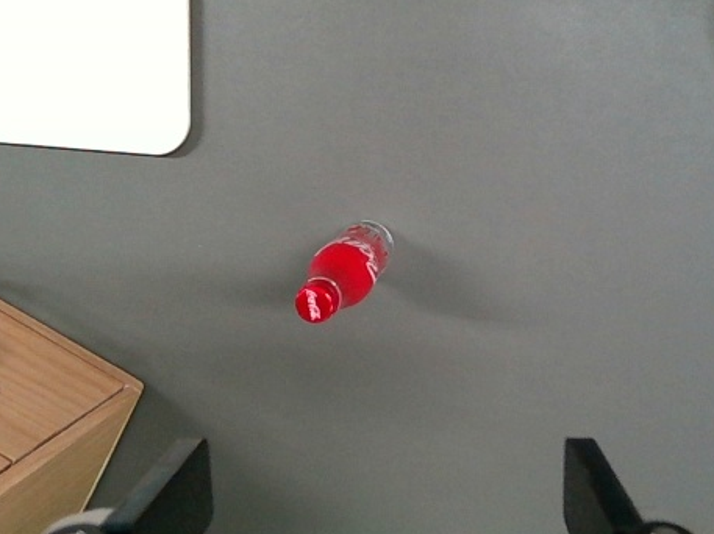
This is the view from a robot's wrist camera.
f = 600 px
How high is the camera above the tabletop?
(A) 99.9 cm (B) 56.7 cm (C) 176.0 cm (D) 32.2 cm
B
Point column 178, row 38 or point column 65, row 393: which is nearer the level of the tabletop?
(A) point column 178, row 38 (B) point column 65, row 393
A
